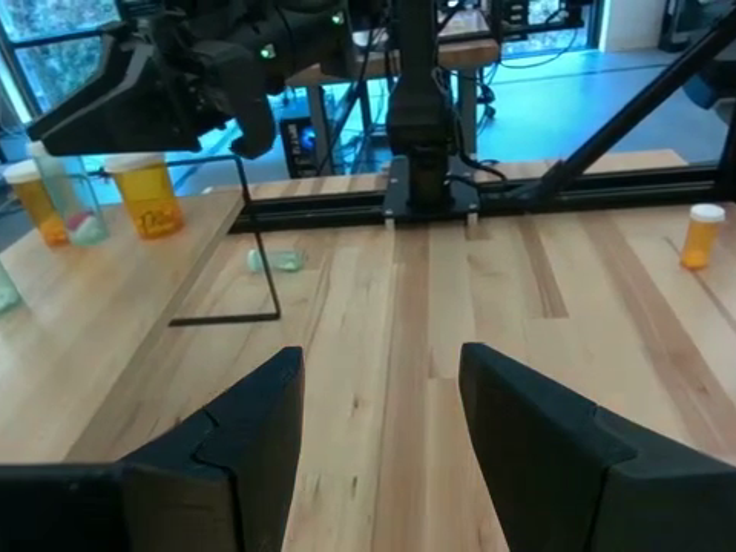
Which has the lower depth value, the surface at x=663, y=264 or the surface at x=49, y=170?
[A] the surface at x=49, y=170 [B] the surface at x=663, y=264
-> [A]
Depth difference? the surface at x=617, y=174 vs. the surface at x=698, y=299.
[A] 38.6 centimeters [B] 10.3 centimeters [C] 20.0 centimeters
-> [C]
Next, the distance between the surface at x=698, y=299 and the surface at x=49, y=170.
[A] 37.3 centimeters [B] 24.6 centimeters [C] 16.3 centimeters [D] 56.4 centimeters
-> [D]
Give the depth of the surface at x=591, y=422 relative to the camera.
[A] 3.8 centimeters [B] 7.1 centimeters
-> [B]
The surface at x=655, y=489 vs the surface at x=207, y=91: is the first one nearer the camera?
[A] No [B] Yes
-> [B]
